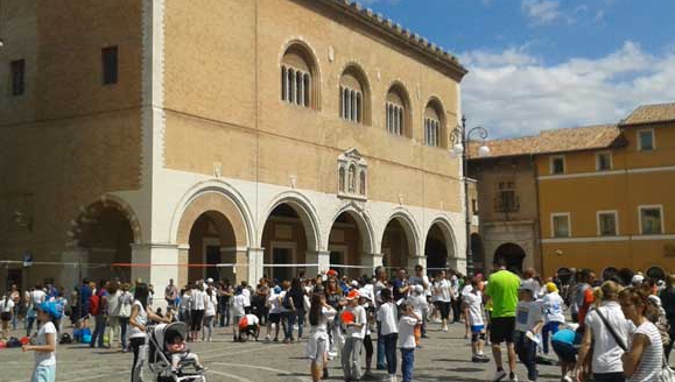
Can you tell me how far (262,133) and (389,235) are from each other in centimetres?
1443

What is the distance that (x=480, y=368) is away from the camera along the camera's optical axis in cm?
1398

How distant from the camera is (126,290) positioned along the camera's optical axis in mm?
18254

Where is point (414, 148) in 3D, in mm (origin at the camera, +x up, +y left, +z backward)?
(2125, -3840, -38661)

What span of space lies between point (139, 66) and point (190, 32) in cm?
227

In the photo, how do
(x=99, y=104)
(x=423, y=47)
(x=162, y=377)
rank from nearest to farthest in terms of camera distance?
(x=162, y=377) → (x=99, y=104) → (x=423, y=47)

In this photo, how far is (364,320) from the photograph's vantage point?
12.7 m

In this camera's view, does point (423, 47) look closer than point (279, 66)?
No

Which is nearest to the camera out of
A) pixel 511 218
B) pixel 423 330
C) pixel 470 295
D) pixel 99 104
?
pixel 470 295

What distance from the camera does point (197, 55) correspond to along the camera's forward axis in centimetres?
2540

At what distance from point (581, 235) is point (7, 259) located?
109 ft

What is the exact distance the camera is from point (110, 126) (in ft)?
79.9

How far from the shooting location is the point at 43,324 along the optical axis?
898 cm

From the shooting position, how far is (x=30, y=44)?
26.6m

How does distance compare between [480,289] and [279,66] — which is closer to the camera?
[480,289]

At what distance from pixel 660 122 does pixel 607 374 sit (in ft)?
136

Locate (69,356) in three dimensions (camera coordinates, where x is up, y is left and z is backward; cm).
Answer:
(-360, 581, -1700)

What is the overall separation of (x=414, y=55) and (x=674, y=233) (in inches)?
725

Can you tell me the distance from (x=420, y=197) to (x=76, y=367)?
2576 centimetres

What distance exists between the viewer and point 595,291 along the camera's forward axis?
33.5ft

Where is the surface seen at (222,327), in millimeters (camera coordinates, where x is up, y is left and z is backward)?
(-4356, 3671, -24878)

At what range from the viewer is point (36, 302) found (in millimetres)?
20230

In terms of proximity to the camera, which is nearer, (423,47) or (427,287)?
(427,287)
